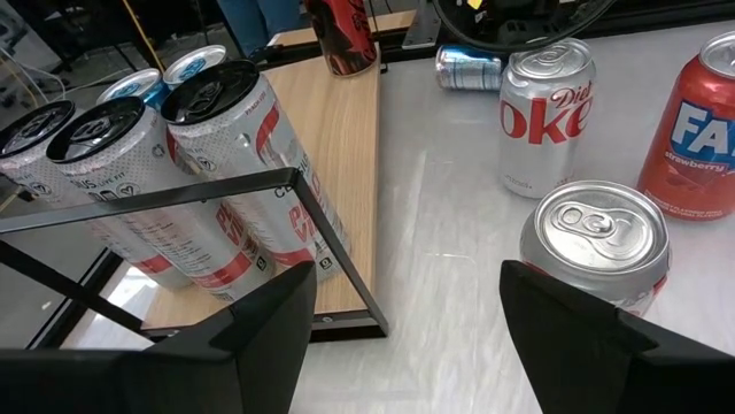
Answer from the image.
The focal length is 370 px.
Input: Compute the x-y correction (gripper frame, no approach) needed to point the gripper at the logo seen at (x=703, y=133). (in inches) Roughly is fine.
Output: right by 8 and up by 1
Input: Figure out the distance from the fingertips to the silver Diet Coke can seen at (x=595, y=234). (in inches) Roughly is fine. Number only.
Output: 4
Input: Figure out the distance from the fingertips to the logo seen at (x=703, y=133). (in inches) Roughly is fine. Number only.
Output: 9
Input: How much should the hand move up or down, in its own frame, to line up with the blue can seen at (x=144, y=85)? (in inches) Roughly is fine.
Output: up by 2
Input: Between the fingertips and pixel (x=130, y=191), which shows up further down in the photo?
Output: the fingertips
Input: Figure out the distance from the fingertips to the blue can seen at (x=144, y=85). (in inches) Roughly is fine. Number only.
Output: 11
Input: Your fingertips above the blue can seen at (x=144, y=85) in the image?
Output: no
